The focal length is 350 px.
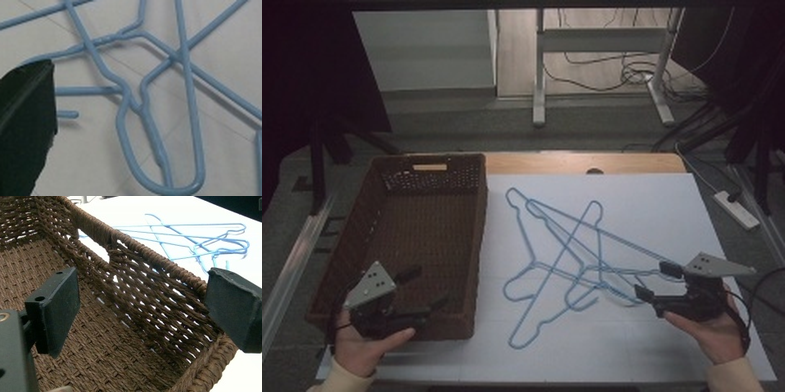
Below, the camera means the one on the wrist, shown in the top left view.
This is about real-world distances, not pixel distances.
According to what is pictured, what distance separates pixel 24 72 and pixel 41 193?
4.66 inches

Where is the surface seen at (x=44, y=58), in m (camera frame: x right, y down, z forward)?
(-0.060, -0.028, 0.246)

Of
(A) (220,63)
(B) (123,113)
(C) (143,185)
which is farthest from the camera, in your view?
(A) (220,63)

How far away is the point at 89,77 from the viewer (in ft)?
0.759

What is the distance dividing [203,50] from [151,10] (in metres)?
0.057

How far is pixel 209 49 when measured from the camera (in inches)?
9.01

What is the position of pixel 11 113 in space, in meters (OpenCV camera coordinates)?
(-0.024, 0.003, 0.072)

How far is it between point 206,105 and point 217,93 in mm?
11

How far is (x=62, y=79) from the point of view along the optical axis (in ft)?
0.766

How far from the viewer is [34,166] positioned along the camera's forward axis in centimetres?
8.3

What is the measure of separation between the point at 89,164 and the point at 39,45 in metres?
0.105

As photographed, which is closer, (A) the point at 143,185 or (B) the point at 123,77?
(A) the point at 143,185

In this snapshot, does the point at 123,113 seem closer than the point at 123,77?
Yes

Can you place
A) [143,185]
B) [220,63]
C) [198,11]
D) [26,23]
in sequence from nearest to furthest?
[143,185] → [220,63] → [198,11] → [26,23]

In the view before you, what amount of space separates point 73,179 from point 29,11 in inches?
5.96

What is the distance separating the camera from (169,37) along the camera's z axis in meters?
0.241

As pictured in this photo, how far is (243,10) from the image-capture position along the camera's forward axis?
24.5cm

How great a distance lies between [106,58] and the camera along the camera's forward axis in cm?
23.8

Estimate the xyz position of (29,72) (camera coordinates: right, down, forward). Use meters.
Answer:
(-0.025, -0.006, 0.088)

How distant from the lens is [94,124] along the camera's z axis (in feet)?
0.689

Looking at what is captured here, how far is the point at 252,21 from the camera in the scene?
9.35 inches

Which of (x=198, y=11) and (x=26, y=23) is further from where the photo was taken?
(x=26, y=23)
